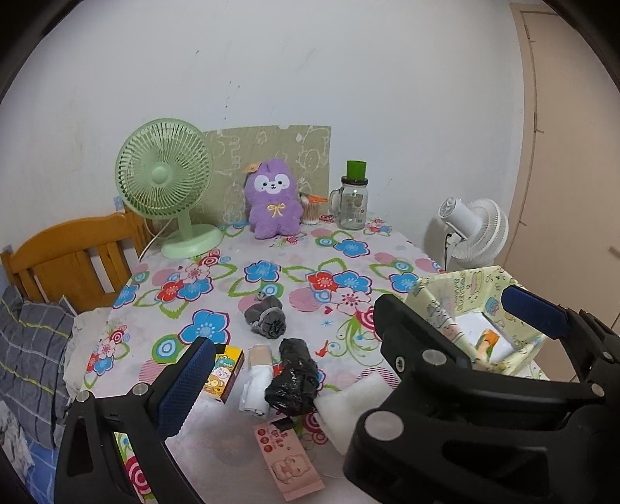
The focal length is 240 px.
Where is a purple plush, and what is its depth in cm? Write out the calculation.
Location: (270, 189)
Edges: (248, 203), (297, 194)
Size in the image = √((297 − 248)² + (203 − 194)²) = 50 px
Actual size ≈ 12.8 cm
Distance from the camera = focal length × actual size / size in the image = 240 × 12.8 / 50 = 61.4 cm
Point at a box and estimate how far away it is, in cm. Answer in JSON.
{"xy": [220, 382], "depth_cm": 23.4}
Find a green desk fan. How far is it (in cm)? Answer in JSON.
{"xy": [164, 160], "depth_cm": 35.2}
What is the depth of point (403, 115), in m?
0.631
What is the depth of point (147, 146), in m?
0.326
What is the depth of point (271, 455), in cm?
18.2
